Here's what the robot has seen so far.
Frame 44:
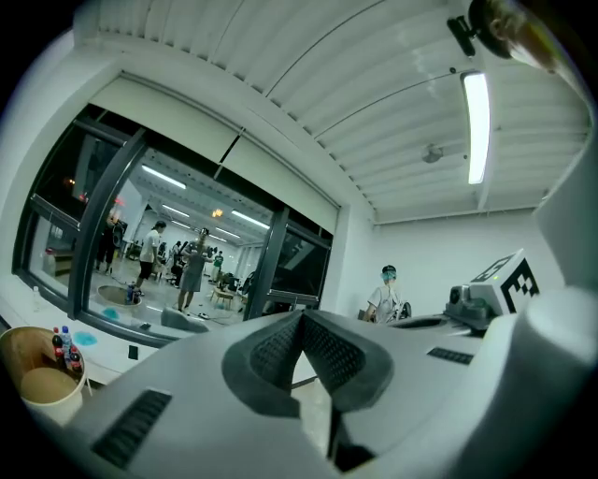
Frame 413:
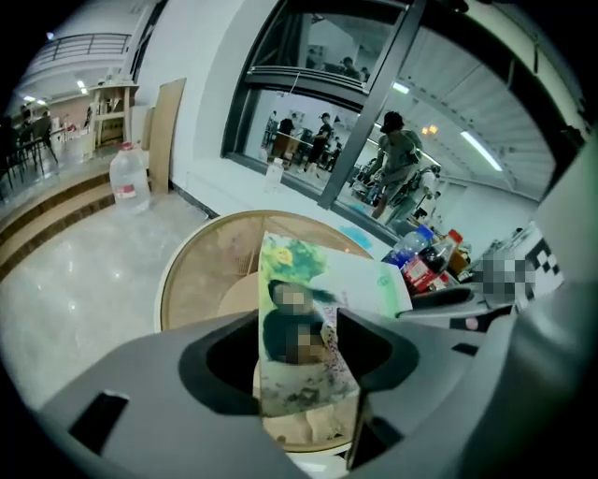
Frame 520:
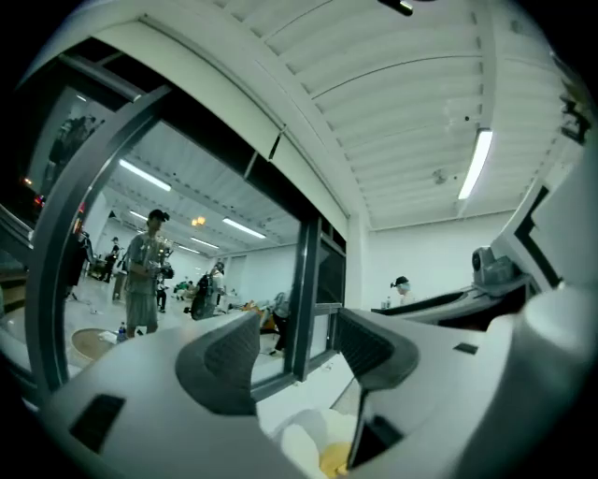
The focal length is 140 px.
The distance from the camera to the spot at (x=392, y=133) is 1.2 metres.
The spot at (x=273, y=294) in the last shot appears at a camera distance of 4.3 metres.
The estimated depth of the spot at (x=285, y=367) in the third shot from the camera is 1.1 metres.
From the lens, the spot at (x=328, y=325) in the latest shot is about 1.8 metres away.
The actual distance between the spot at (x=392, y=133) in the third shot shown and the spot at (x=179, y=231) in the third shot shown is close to 5.5 metres.
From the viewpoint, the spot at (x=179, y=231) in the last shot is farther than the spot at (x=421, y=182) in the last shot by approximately 2.0 metres.
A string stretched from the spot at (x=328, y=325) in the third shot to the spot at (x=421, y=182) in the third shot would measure 2.6 metres.
